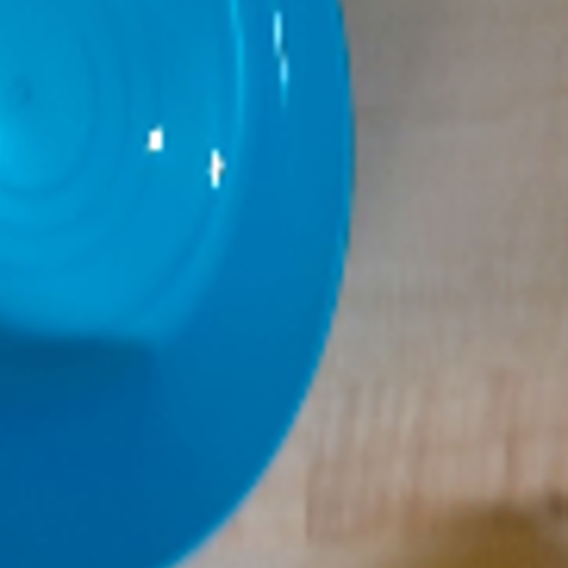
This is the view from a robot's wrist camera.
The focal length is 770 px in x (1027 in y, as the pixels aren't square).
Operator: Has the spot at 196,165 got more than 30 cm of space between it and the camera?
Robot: no
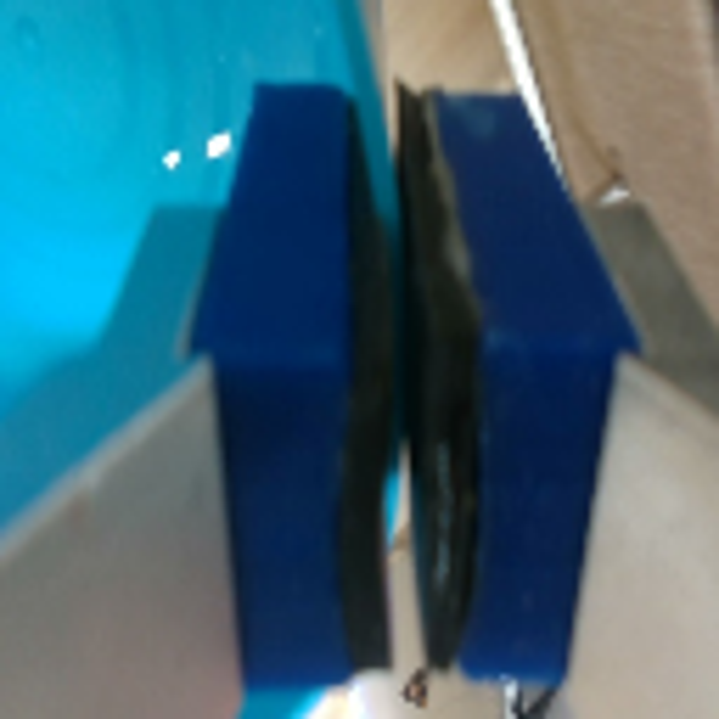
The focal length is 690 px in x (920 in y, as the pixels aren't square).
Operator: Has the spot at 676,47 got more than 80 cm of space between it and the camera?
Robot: no
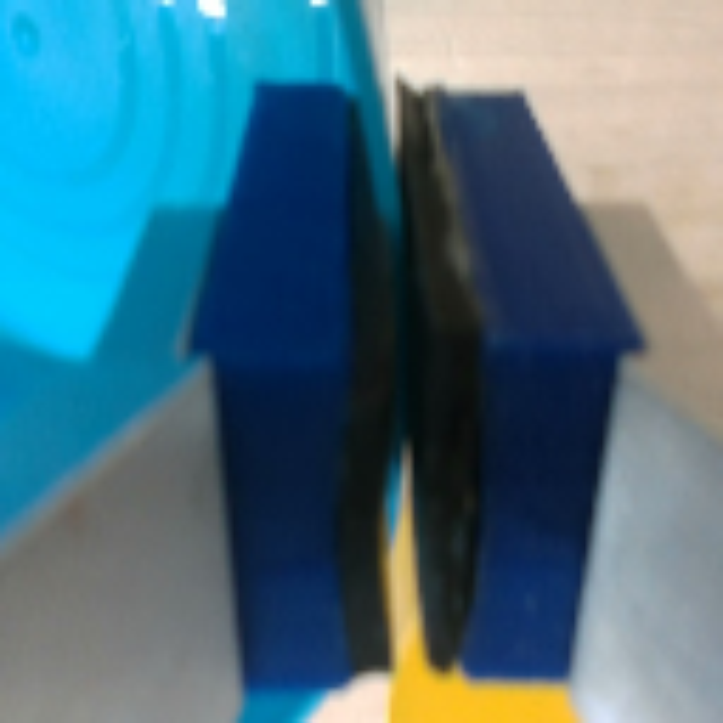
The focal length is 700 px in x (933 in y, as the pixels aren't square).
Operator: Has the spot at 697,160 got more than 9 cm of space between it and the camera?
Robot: yes
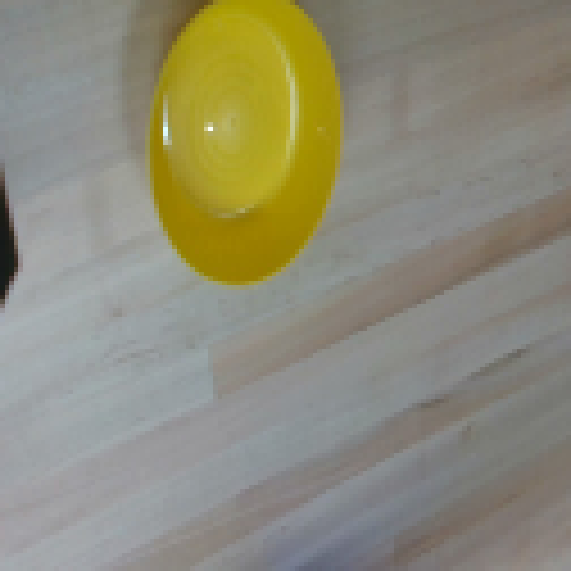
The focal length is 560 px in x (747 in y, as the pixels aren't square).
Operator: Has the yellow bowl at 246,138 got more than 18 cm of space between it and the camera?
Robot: yes
